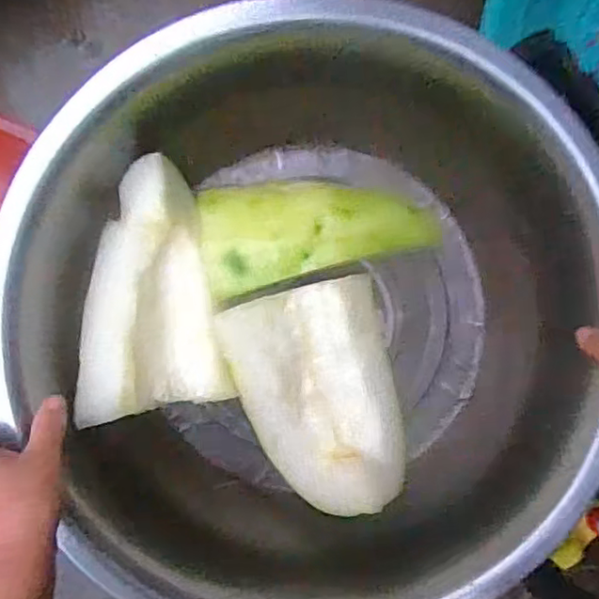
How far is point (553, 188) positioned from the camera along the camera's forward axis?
525mm

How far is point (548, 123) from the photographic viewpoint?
47.5cm

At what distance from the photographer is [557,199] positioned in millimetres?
525

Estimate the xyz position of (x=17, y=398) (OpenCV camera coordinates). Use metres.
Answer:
(-0.206, 0.072, 0.451)

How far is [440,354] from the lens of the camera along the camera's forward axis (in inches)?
23.99

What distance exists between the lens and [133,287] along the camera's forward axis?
19.64 inches

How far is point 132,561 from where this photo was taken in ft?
1.539

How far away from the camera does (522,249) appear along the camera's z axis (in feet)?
1.806

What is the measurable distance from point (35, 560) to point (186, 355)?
0.664 feet

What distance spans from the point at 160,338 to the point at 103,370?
0.052 m

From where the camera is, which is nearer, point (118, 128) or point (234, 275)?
point (118, 128)

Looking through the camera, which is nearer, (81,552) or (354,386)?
(81,552)

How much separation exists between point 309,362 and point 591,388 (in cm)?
24.3

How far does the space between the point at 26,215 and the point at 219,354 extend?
18.7 centimetres

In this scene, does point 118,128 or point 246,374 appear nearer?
point 118,128

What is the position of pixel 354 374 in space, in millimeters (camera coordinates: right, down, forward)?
(51, 69, 553)

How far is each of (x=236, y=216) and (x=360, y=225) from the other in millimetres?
111

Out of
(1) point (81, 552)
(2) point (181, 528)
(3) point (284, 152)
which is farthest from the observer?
(3) point (284, 152)

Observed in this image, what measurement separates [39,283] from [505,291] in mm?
400

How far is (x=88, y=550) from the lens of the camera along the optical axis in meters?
0.453

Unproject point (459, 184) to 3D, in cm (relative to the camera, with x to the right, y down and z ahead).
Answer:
(15.3, -11.0, 58.1)

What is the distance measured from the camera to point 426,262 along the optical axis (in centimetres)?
59.4

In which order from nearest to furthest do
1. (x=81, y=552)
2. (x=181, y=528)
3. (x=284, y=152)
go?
1. (x=81, y=552)
2. (x=181, y=528)
3. (x=284, y=152)
